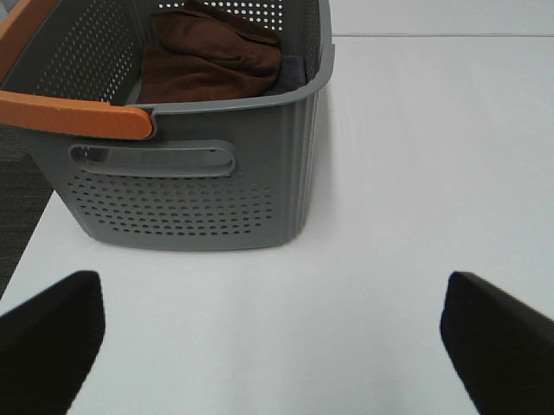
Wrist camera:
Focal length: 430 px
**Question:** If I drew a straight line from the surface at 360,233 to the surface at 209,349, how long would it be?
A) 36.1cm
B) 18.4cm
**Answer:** B

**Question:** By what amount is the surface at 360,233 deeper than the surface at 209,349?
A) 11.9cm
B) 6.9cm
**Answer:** B

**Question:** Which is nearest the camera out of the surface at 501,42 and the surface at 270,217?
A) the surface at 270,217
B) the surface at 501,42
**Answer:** A

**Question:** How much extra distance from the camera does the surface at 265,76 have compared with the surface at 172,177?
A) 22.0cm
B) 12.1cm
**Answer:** A

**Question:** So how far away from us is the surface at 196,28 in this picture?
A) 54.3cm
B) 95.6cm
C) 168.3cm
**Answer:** A

